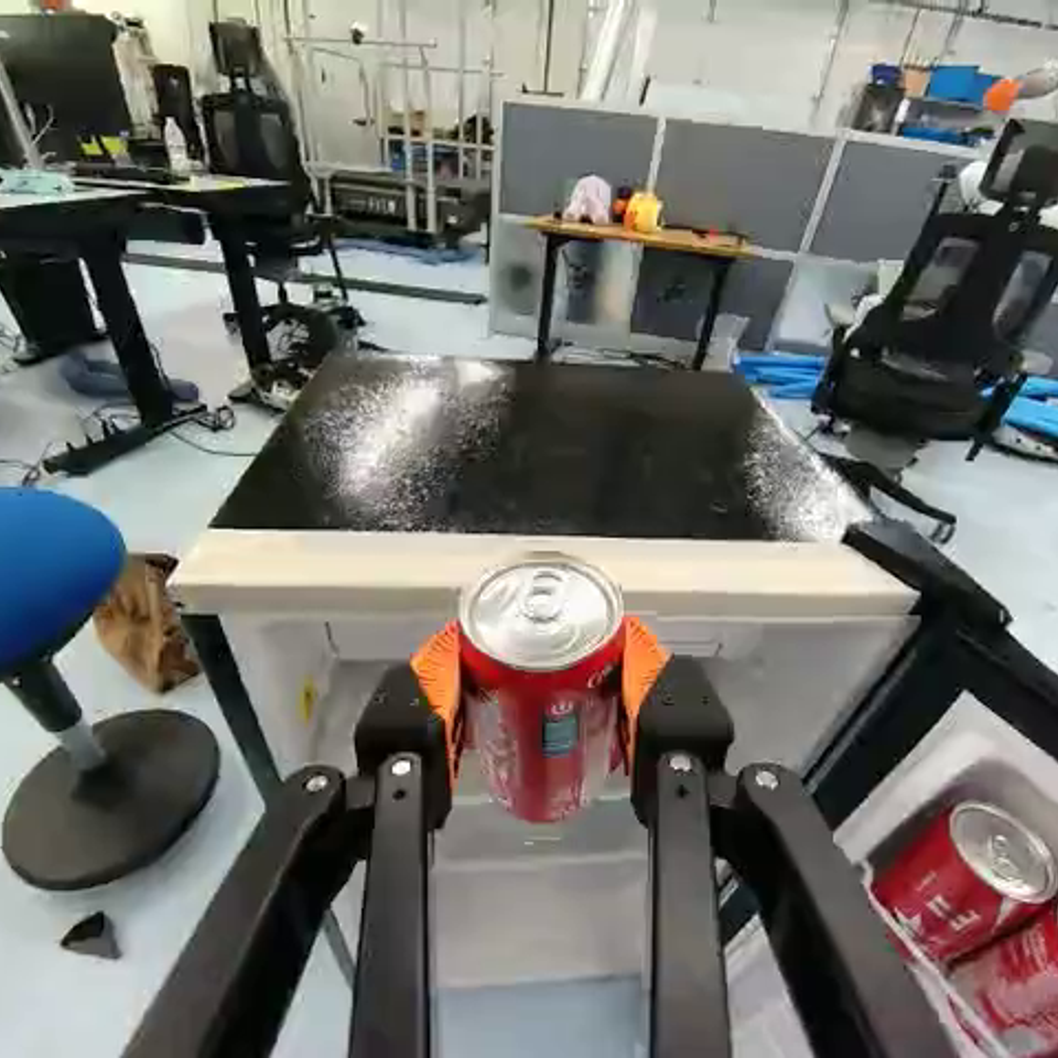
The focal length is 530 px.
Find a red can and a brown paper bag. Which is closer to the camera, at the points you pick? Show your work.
Red can: pixel (973, 876), depth ≈ 27.6 cm
Brown paper bag: pixel (135, 618), depth ≈ 108.4 cm
Compare the depths: 27.6 < 108.4
Closer to the camera: red can
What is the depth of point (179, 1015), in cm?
7.9
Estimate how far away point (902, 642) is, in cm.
34.6
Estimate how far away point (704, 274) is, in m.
2.840
